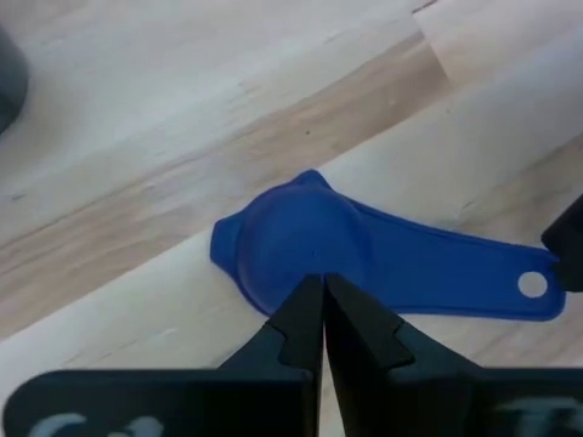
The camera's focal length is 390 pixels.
[INFO] the spot at pixel 409,137 range from camera: 17.4 centimetres
[INFO] the spot at pixel 360,169 vs the spot at pixel 281,256 nearer: the spot at pixel 281,256
[INFO] the spot at pixel 29,155 depth estimate: 13.9 centimetres
[INFO] the spot at pixel 281,256 → the spot at pixel 409,137 length: 8.2 centimetres
[INFO] the spot at pixel 380,120 depth from viewpoint: 17.2 centimetres
[INFO] the spot at pixel 479,106 range from camera: 18.4 centimetres
